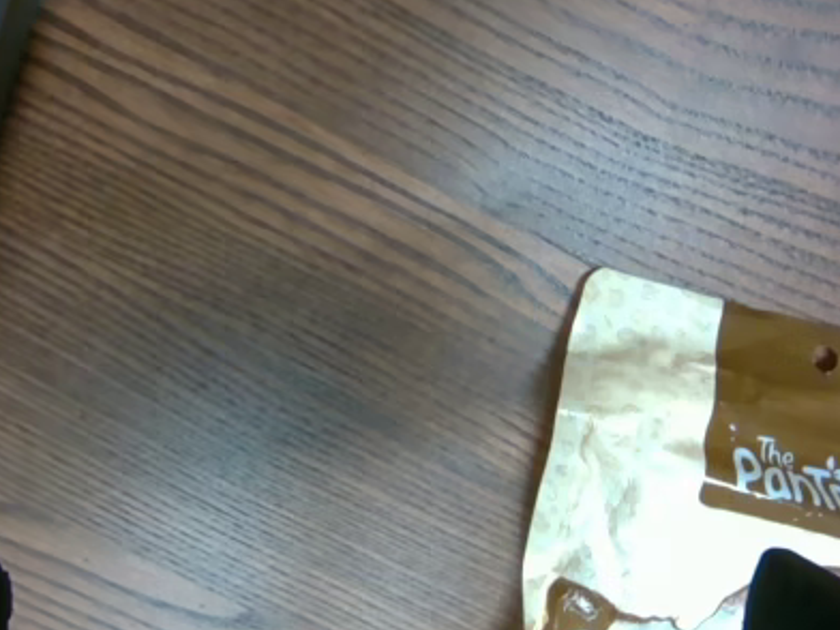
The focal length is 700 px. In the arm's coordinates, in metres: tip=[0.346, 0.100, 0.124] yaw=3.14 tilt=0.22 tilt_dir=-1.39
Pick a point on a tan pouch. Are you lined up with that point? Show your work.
Tan pouch: pixel (763, 429)
Spot straight below the gripper: (380, 349)
Gap right in the image ~ 0.115 m
Gap up in the image ~ -0.018 m
Image right, in the arm's axes = (cos(yaw), sin(yaw)) = (cos(3.14), sin(3.14)) = (-1.000, 0.002)
Image up, in the arm's axes = (-sin(yaw), cos(yaw)) = (-0.002, -1.000)
Move = gap right * image right + gap up * image up = 0.115 * (-1.000, 0.002) + (-0.018) * (-0.002, -1.000) = (-0.115, 0.018) m
Goal = tip + move = (0.346, 0.100) + (-0.115, 0.018) = (0.231, 0.118) m
Distance to move = sqrt((-0.115)**2 + 0.018**2) = 0.116 m
Lined up (within 0.02 m)? 0.116 >= 0.02, so no
